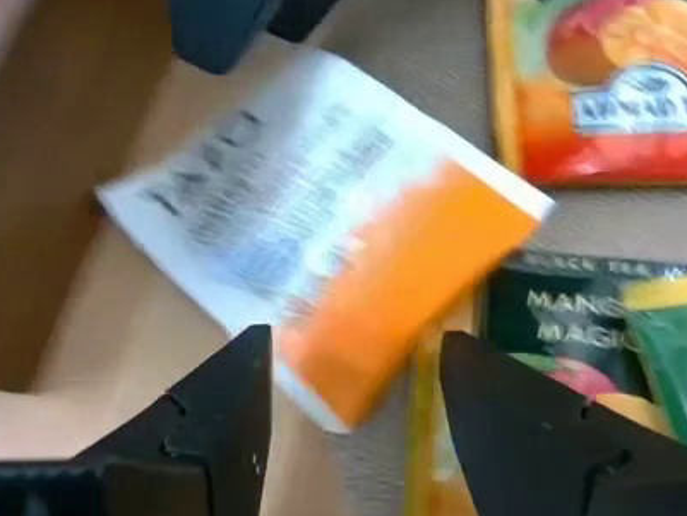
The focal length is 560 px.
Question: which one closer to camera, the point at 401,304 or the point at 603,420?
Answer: the point at 603,420

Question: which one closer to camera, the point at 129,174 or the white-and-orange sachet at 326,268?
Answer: the white-and-orange sachet at 326,268

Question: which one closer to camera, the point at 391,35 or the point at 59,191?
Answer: the point at 59,191

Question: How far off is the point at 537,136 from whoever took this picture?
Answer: 12.4cm

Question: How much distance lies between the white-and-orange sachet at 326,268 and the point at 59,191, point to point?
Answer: 6.3cm

